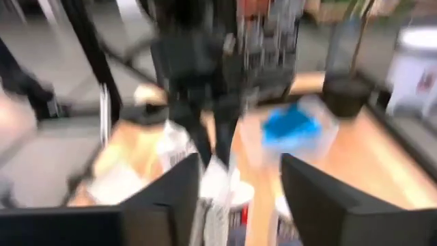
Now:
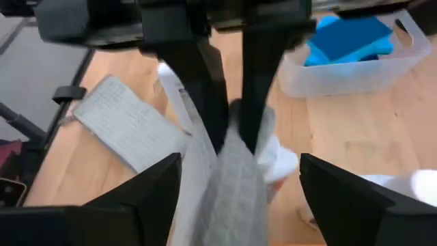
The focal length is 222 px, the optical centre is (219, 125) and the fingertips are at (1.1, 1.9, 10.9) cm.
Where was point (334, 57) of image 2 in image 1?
[280, 136]
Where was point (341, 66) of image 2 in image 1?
[288, 143]
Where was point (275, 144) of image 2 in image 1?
[237, 177]
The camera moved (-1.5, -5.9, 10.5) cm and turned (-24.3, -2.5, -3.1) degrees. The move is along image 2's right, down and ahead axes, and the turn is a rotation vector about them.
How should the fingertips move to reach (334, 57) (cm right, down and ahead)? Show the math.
Same point in image 1: (280, 136)
Lens distortion: small
Without the rotation = (280, 136) rotated by (24.3, 2.5, 3.1) degrees = (297, 41)
Parallax in x = 297 - 334 = -37 px
Pixels from centre = 297 - 219 = 78 px
Depth = (focal length * move right - pixels from centre * move ahead) / parallax = (222 * (-1.5) - 78 * 10.5) / (-37) = (-333 - 819) / (-37) = -1152 / (-37) = 31.1 cm
Right of the camera = (x - centre x) * depth / focal length = (334 - 219) * 31.1 / 222 = 16.1 cm
Down from the camera = (y - centre y) * depth / focal length = (57 - 125) * 31.1 / 222 = -9.5 cm
Offset = (right, down, depth) - fingertips = (16.1, -9.5, 31.1) - (1.1, 1.9, 10.9) = (15.0, -11.4, 20.2) cm
Between the fingers? no
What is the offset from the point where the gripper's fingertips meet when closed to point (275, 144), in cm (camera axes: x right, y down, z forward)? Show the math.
Same point in image 1: (237, 177)
Lens distortion: small
Without the rotation = (237, 177) rotated by (24.3, 2.5, 3.1) degrees = (246, 83)
Parallax in y = 83 - 144 = -61 px
Pixels from centre = 83 - 125 = -42 px
Depth = (focal length * move down - pixels from centre * move ahead) / parallax = (222 * (-5.9) - (-42) * 10.5) / (-61) = (-1309.8 - (-441)) / (-61) = -868.8 / (-61) = 14.2 cm
Right of the camera = (x - centre x) * depth / focal length = (275 - 219) * 14.2 / 222 = 3.6 cm
Down from the camera = (y - centre y) * depth / focal length = (144 - 125) * 14.2 / 222 = 1.2 cm
Offset = (right, down, depth) - fingertips = (3.6, 1.2, 14.2) - (1.1, 1.9, 10.9) = (2.5, -0.7, 3.3) cm
Between the fingers? no
